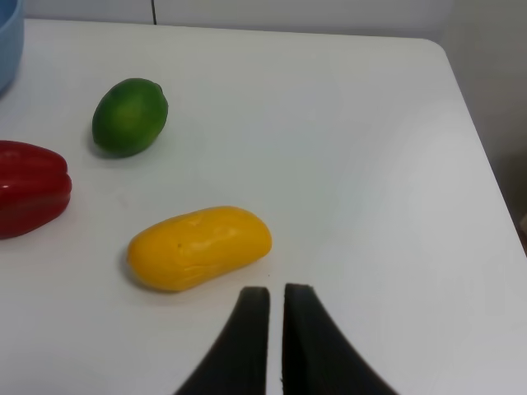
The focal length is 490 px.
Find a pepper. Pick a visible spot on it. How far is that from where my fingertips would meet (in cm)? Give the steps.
Where the fingertips would meet: at (281, 327), depth ≈ 12.0 cm
Pepper: at (29, 185), depth ≈ 38.9 cm
Ahead = object depth − fingertip depth = 38.9 − 12.0 = 26.9 cm
Right of the fingertips ≈ -18.5 cm
Down from the fingertips ≈ -4.2 cm
Straight-line distance = √(ahead² + right² + down²) = √(26.9² + (-18.5)² + (-4.2)²) = 32.9 cm
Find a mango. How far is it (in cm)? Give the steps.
Position in the image: (199, 248)
Opposite edges: (133, 272), (261, 221)
Size in the image = √((261 − 133)² + (272 − 221)²) = 138 px
True size ≈ 10.7 cm
Depth = focal length × true size ÷ size in the image = 490 × 10.7 ÷ 138 = 38.0 cm
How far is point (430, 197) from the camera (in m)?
0.46
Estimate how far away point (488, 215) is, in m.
0.45
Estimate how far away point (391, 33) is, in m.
0.66
